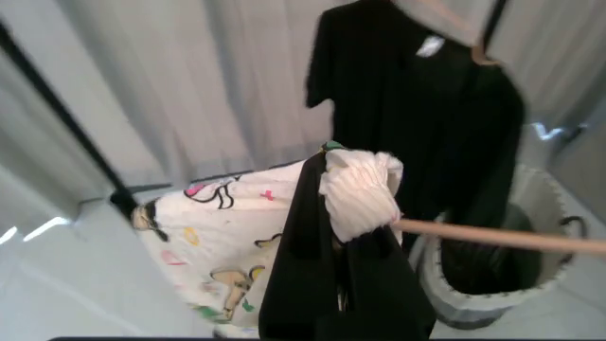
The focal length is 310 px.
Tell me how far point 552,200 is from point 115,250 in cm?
166.9

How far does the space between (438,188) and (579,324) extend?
38.99 inches

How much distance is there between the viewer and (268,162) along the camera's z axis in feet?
5.140

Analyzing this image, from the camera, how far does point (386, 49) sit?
53.0cm

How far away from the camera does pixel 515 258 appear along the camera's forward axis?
106.7 cm

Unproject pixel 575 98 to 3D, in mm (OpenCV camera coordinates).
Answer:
(1304, -345, 1442)

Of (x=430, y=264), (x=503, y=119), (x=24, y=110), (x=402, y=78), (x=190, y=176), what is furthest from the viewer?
(x=190, y=176)

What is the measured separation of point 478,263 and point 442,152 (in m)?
0.923

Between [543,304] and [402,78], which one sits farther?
[543,304]

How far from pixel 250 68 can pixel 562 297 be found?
1.446 m

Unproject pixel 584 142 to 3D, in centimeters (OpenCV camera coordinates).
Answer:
(128.7, -13.2, 137.6)

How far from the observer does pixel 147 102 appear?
45.35 inches

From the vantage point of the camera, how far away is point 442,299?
0.869 m

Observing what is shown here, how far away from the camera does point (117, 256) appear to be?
1.353 m

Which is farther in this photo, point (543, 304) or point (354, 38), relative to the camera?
point (543, 304)

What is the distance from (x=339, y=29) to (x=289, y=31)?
563mm

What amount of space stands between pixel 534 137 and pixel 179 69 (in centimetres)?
181.1

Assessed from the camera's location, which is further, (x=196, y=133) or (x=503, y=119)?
(x=196, y=133)

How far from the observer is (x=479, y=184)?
0.508 m

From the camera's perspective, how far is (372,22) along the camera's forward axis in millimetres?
528

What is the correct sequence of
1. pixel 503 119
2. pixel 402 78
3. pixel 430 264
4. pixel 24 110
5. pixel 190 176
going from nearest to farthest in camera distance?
pixel 503 119
pixel 402 78
pixel 430 264
pixel 24 110
pixel 190 176

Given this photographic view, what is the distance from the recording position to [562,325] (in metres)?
1.072

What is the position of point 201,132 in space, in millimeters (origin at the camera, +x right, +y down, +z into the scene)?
(-427, -171, 1328)
